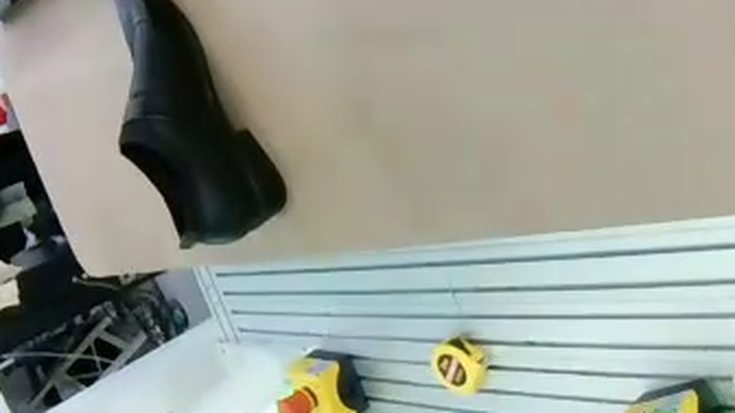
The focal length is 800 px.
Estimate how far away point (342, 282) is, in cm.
94.3
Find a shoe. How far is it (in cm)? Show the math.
Position in the image: (213, 173)
Edge pixels: (120, 142), (212, 87)
Span in the image = √((212 - 120)² + (142 - 87)²) = 107 px
Real span ≈ 9.4 cm
Depth = focal length × real span / span in the image = 800 × 9.4 / 107 = 70.3 cm
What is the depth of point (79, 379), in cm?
350.2
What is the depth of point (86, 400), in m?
2.116
